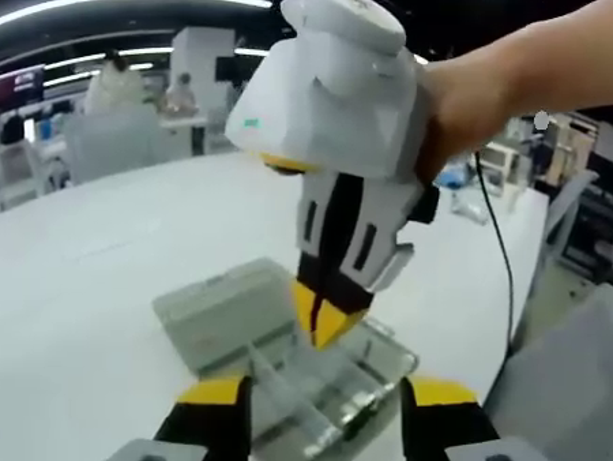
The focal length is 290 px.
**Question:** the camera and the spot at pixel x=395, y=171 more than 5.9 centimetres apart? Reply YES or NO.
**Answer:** YES

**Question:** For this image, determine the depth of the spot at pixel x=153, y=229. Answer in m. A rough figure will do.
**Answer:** 0.52

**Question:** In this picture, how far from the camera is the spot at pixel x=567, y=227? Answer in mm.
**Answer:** 1910

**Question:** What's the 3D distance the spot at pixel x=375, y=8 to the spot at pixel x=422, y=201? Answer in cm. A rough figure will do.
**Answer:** 9

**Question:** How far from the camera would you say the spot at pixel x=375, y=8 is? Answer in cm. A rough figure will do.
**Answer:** 7

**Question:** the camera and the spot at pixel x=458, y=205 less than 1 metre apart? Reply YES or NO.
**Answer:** YES

